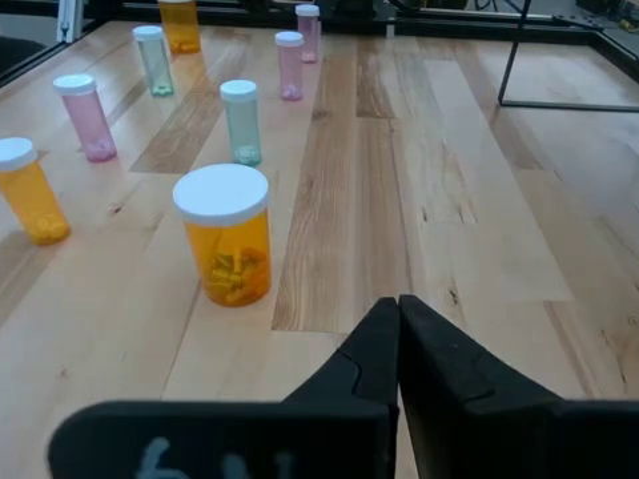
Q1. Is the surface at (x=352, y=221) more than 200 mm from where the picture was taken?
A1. Yes

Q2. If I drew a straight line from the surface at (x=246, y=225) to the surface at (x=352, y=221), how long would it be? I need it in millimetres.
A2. Roughly 109 mm

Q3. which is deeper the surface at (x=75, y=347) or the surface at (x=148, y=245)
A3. The surface at (x=148, y=245)

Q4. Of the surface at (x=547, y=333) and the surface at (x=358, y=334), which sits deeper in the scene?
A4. The surface at (x=547, y=333)

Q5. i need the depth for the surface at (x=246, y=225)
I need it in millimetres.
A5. Roughly 209 mm

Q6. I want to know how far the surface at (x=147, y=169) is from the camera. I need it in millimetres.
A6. Roughly 351 mm

